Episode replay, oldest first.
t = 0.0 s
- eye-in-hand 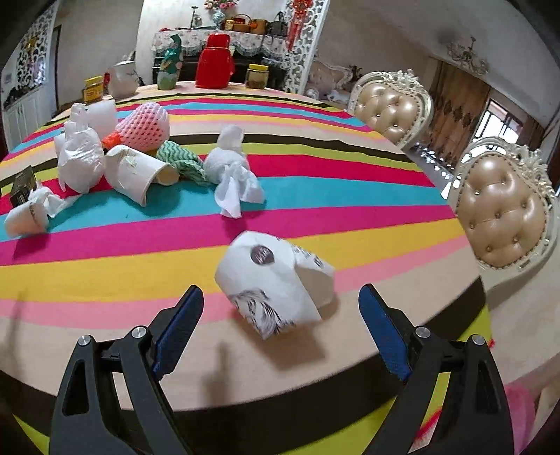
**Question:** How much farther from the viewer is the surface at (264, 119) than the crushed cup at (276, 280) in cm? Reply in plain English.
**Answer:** The offset in depth of the surface at (264, 119) relative to the crushed cup at (276, 280) is 33.7 cm.

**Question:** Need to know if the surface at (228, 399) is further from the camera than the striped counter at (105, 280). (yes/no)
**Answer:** no

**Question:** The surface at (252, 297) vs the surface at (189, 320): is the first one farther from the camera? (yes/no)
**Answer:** yes

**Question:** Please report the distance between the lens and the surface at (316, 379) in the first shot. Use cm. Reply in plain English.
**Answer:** From where the picture was taken, the surface at (316, 379) in the first shot is about 12.2 cm away.

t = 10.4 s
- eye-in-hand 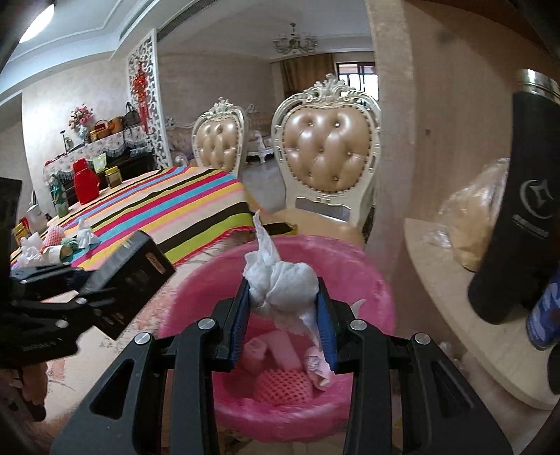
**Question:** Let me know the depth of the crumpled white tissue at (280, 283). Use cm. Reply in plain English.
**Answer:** The camera sees the crumpled white tissue at (280, 283) at a depth of 10.3 cm.

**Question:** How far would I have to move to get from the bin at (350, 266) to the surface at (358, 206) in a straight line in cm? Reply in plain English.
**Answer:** A straight line from the bin at (350, 266) to the surface at (358, 206) would be 66.9 cm long.

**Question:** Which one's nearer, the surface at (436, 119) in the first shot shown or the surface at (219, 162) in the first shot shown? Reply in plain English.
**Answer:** Of the surface at (436, 119) in the first shot shown and the surface at (219, 162) in the first shot shown, the lower depth value goes to the surface at (219, 162) in the first shot shown.

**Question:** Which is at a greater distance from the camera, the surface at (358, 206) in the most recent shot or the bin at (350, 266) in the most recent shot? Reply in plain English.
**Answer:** Of the two, the surface at (358, 206) in the most recent shot and the bin at (350, 266) in the most recent shot, the farther is the surface at (358, 206) in the most recent shot.

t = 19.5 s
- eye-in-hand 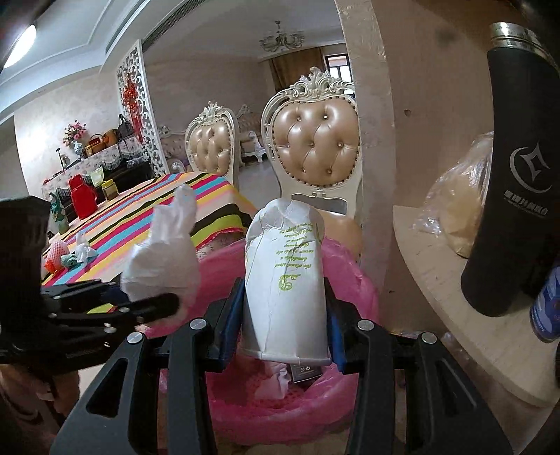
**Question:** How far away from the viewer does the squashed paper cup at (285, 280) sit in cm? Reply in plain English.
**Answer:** In camera coordinates, the squashed paper cup at (285, 280) has a depth of 9.7 cm.

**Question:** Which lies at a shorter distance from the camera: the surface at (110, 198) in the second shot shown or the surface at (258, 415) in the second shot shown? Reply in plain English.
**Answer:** Between the surface at (110, 198) in the second shot shown and the surface at (258, 415) in the second shot shown, the one closer to the camera is the surface at (258, 415) in the second shot shown.

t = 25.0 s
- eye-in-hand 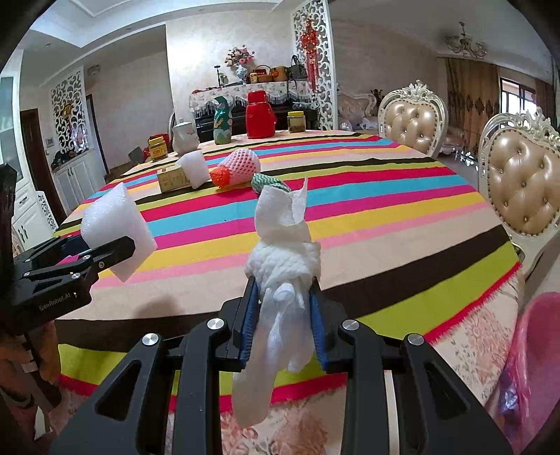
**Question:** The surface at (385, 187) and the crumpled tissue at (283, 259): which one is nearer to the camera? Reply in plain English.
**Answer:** Checking the surface at (385, 187) against the crumpled tissue at (283, 259), the one with less depth is the crumpled tissue at (283, 259).

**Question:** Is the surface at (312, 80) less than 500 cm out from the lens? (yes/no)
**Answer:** yes

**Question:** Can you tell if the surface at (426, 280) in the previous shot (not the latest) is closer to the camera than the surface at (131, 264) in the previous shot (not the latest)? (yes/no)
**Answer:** no

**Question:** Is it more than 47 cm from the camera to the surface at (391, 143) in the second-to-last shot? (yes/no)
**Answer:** no

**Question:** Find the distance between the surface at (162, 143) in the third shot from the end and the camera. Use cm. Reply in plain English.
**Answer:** The surface at (162, 143) in the third shot from the end appears at a camera distance of 222.2 cm.

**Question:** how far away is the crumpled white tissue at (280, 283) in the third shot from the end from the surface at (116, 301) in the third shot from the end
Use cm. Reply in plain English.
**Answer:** The vector from the surface at (116, 301) in the third shot from the end to the crumpled white tissue at (280, 283) in the third shot from the end has a length of 11.8 cm.

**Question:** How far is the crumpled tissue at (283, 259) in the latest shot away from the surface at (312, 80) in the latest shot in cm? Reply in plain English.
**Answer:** The distance separating the crumpled tissue at (283, 259) in the latest shot and the surface at (312, 80) in the latest shot is roughly 295.8 cm.

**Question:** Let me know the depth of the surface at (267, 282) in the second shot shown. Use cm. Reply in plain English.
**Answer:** From where the picture was taken, the surface at (267, 282) in the second shot shown is about 10.6 cm away.

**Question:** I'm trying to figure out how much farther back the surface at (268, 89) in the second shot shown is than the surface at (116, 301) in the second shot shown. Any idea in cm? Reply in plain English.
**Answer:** Taking the surface at (116, 301) in the second shot shown as the reference, the surface at (268, 89) in the second shot shown is farther away by 458.6 cm.

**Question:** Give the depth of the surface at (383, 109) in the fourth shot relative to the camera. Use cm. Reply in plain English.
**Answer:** The distance from the camera to the surface at (383, 109) in the fourth shot is 117.4 cm.

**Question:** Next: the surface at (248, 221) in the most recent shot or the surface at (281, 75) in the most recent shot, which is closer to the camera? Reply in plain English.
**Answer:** Of the surface at (248, 221) in the most recent shot and the surface at (281, 75) in the most recent shot, the camera is closer to the surface at (248, 221) in the most recent shot.

